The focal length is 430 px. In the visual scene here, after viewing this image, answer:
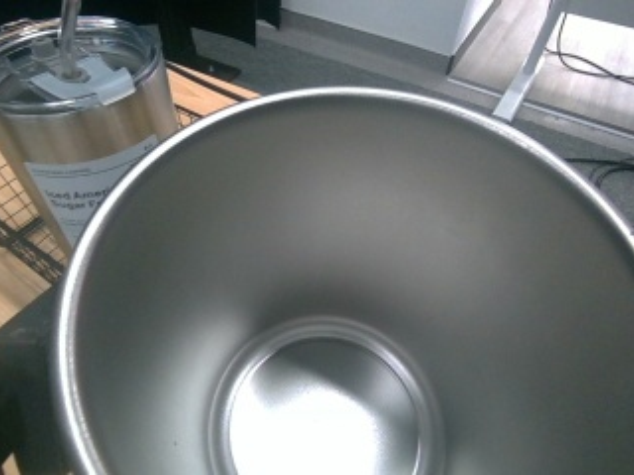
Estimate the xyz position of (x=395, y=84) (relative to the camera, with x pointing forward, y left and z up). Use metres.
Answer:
(1.660, -0.299, 0.590)

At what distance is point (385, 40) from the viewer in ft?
5.80

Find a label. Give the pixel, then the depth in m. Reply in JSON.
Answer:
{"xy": [72, 179], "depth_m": 0.194}

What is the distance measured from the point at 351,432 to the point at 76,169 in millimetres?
166

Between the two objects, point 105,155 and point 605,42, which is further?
point 605,42

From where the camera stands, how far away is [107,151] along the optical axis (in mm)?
192

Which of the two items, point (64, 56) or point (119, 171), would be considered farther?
point (119, 171)

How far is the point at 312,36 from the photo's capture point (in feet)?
6.14

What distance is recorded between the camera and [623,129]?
60.52 inches

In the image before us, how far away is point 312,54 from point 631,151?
3.981 ft

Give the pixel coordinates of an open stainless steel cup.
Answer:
(331, 297)

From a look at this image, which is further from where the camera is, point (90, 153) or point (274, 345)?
point (90, 153)

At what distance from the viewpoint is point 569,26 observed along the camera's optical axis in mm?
2004

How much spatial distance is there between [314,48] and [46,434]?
6.328ft

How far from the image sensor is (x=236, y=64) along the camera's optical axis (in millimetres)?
1703

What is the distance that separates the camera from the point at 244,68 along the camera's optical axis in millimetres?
1693

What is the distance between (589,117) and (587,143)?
0.515 ft

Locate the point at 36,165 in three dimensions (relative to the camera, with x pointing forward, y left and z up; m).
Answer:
(0.189, 0.127, 0.033)

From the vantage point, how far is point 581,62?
181.5 centimetres
